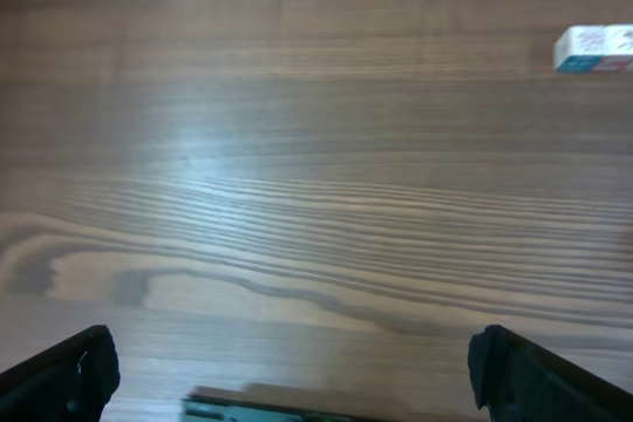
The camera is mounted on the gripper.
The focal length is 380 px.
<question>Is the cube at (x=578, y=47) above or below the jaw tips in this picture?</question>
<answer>Above</answer>
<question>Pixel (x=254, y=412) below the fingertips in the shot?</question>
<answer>Yes</answer>
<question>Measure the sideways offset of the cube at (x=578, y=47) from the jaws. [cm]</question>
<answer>Right by 26.6 centimetres</answer>
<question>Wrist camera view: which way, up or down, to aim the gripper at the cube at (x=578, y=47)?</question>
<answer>Up</answer>
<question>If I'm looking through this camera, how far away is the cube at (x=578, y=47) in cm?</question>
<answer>35.9 centimetres</answer>
